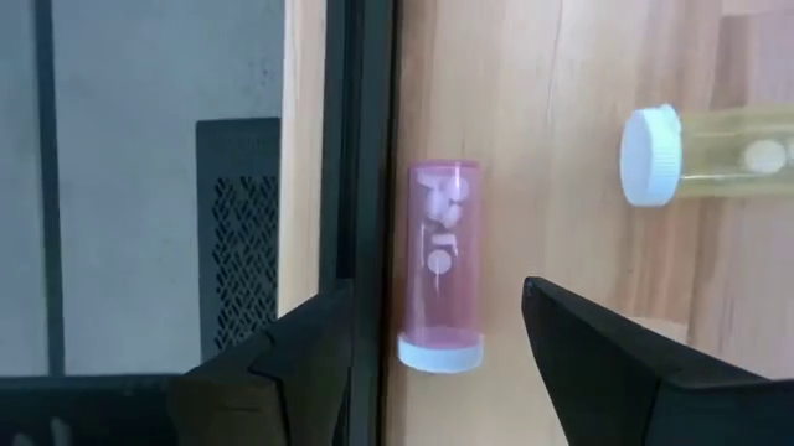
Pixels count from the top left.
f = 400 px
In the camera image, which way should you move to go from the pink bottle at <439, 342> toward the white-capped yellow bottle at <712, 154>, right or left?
right
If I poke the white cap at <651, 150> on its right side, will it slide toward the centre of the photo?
yes
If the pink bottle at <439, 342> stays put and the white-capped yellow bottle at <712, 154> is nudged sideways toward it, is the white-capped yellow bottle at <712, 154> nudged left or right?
left
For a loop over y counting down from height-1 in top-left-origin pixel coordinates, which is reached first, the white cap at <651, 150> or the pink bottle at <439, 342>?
the pink bottle
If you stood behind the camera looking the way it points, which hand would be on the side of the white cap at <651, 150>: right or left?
right
